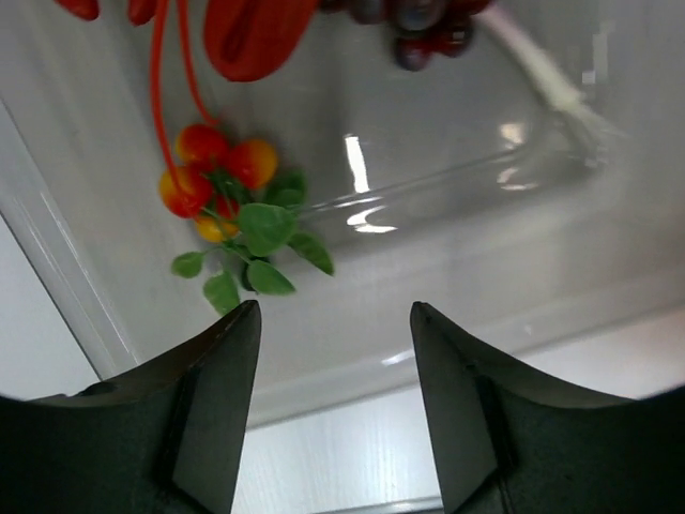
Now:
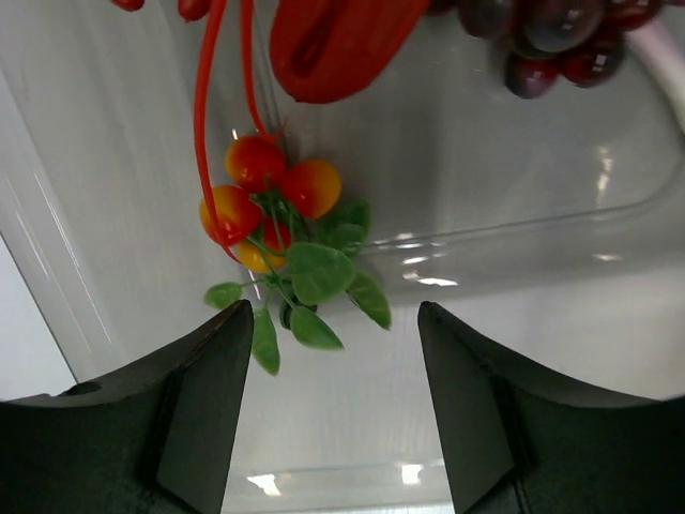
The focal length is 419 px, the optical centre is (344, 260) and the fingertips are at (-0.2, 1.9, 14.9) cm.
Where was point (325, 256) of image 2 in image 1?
[270, 213]
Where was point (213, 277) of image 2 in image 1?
[177, 249]
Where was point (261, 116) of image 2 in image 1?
[203, 103]
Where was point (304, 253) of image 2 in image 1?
[251, 213]
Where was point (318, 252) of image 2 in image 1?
[263, 210]
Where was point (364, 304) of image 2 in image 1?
[311, 258]
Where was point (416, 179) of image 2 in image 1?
[339, 149]
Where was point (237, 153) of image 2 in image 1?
[184, 139]
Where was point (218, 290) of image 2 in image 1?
[183, 260]
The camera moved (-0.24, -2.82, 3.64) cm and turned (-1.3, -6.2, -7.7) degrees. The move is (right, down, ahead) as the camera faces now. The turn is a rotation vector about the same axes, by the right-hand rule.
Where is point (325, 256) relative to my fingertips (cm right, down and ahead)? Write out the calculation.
In image 1: (270, 213)
Lens distortion: small
Corrected for the turn = (270, 213) rotated by (1.3, 6.2, 7.7) degrees = (323, 198)
Parallax in y = 198 - 256 = -58 px
Pixels from centre = 198 - 260 = -62 px
Depth = (focal length * move down - pixels from centre * move ahead) / parallax = (419 * (-2.82) - (-62) * 3.64) / (-58) = (-1181.58 - (-225.68)) / (-58) = -955.9 / (-58) = 16.5 cm
Right of the camera = (x - centre x) * depth / focal length = (325 - 344) * 16.5 / 419 = -0.7 cm
Down from the camera = (y - centre y) * depth / focal length = (256 - 260) * 16.5 / 419 = -0.2 cm
From the fingertips = (right, down, depth) - fingertips = (-0.7, -0.2, 16.5) - (-0.2, 1.9, 14.9) = (-0.5, -2.1, 1.6) cm
Would the fingertips close on that exact spot? no
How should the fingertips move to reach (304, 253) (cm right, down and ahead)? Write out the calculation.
In image 1: (251, 213)
Lens distortion: small
Corrected for the turn = (251, 213) rotated by (1.3, 6.2, 7.7) degrees = (305, 195)
Parallax in y = 195 - 253 = -58 px
Pixels from centre = 195 - 260 = -65 px
Depth = (focal length * move down - pixels from centre * move ahead) / parallax = (419 * (-2.82) - (-65) * 3.64) / (-58) = (-1181.58 - (-236.6)) / (-58) = -944.98 / (-58) = 16.3 cm
Right of the camera = (x - centre x) * depth / focal length = (304 - 344) * 16.3 / 419 = -1.6 cm
Down from the camera = (y - centre y) * depth / focal length = (253 - 260) * 16.3 / 419 = -0.3 cm
From the fingertips = (right, down, depth) - fingertips = (-1.6, -0.3, 16.3) - (-0.2, 1.9, 14.9) = (-1.4, -2.2, 1.4) cm
Would the fingertips close on that exact spot? no
